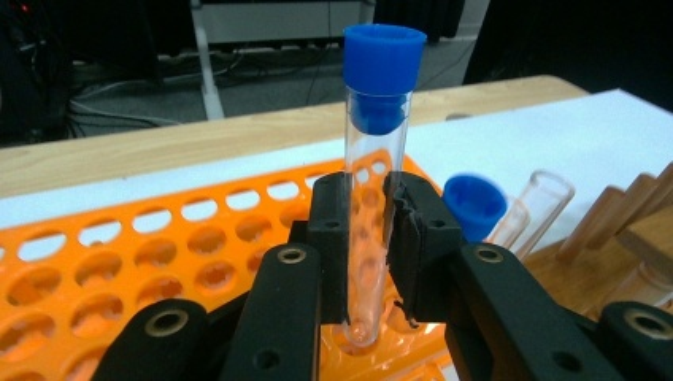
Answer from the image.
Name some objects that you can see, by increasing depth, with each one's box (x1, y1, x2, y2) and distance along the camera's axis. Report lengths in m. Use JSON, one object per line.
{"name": "blue cap", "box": [343, 24, 425, 95], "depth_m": 0.065}
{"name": "blue cap", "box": [441, 175, 506, 243], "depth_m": 0.090}
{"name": "wooden test tube rack", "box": [524, 162, 673, 319], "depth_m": 0.134}
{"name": "orange test tube rack", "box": [0, 160, 451, 381], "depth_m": 0.141}

